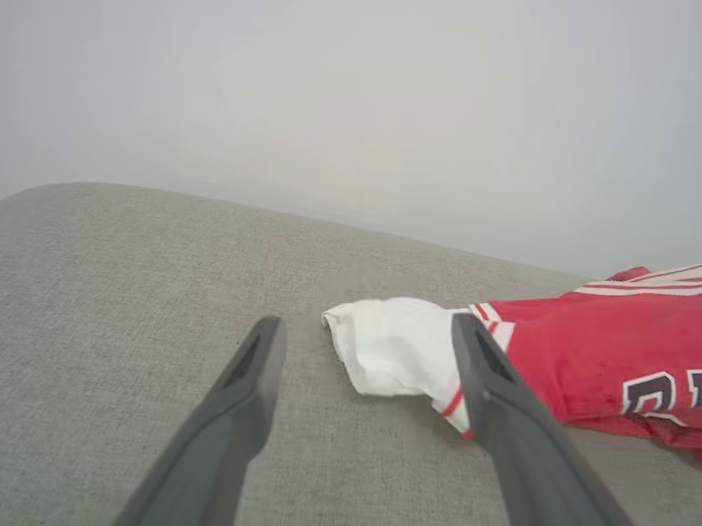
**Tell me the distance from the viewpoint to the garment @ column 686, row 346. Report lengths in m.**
Looks like 0.21m.

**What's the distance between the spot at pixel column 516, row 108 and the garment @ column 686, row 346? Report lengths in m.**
About 0.39m, straight-line.

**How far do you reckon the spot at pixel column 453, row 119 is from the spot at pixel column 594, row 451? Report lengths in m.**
Roughly 0.41m in a straight line.

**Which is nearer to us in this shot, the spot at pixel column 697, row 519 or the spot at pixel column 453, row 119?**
The spot at pixel column 697, row 519 is nearer the lens.

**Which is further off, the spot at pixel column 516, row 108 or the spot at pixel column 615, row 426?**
The spot at pixel column 516, row 108.

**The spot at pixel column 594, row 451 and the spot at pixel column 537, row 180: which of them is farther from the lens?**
That's the spot at pixel column 537, row 180.

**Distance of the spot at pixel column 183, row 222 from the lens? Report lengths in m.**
I'd estimate 0.39m.

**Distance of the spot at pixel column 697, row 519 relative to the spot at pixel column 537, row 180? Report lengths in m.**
I get 0.45m.

